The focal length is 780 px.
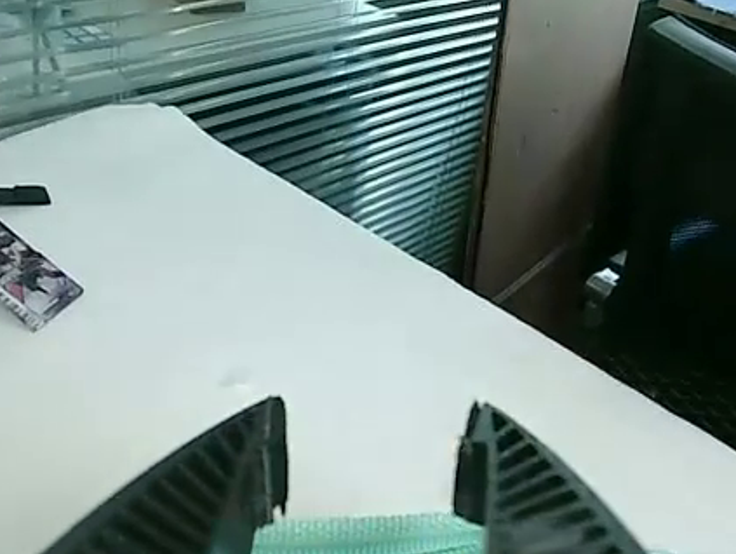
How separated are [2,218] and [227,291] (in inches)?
7.52

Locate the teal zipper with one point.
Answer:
[355,547]

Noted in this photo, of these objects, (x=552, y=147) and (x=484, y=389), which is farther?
(x=552, y=147)

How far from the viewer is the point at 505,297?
5.791ft

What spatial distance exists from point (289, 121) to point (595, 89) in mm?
869

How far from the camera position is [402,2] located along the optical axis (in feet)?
3.641

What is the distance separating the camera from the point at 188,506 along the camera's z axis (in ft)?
0.325

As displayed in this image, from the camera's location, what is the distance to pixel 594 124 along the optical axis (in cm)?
175.1

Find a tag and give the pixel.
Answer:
[2, 265]

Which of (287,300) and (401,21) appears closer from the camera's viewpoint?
(287,300)

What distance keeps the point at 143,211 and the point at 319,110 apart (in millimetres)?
491

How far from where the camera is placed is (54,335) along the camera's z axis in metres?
0.503

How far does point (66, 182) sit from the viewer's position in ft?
2.153

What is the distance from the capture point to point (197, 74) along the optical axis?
2.935 ft

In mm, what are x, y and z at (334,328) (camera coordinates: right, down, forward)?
(-23, 36, 549)

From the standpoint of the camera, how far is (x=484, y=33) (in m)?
1.300

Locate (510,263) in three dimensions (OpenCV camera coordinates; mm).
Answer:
(313, -28, 1738)

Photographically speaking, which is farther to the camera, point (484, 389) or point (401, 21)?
point (401, 21)

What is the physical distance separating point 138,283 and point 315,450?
196mm
